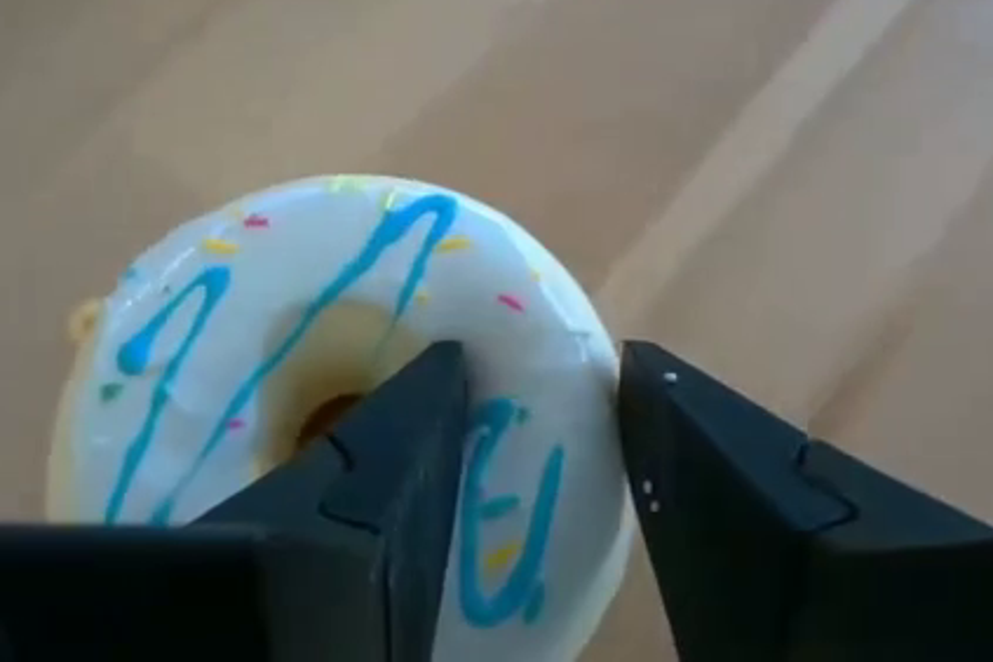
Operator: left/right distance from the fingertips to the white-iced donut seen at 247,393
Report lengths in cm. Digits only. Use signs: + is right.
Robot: -4.0
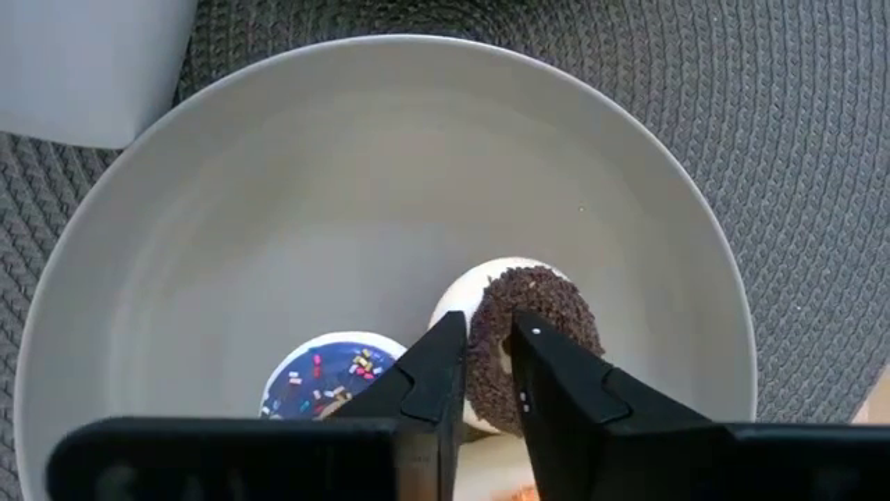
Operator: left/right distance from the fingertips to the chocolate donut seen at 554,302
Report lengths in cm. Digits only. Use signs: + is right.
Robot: +1.7
